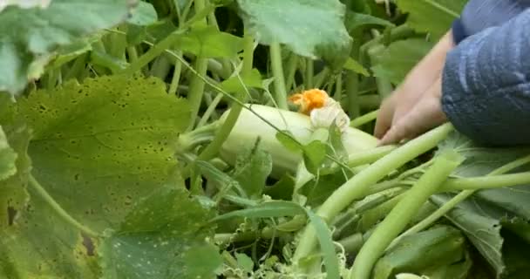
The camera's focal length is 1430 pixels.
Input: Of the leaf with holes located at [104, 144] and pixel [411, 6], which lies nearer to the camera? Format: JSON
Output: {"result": "leaf with holes located at [104, 144]"}
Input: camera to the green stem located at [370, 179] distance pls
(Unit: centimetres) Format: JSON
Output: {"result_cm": 195.1}
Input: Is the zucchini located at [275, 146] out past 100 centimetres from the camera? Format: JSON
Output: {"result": true}
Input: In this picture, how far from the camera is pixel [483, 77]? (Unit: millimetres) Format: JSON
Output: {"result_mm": 1971}
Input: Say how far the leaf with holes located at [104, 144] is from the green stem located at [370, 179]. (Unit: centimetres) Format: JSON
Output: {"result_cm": 37.0}
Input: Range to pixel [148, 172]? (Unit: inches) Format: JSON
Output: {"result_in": 73.7}
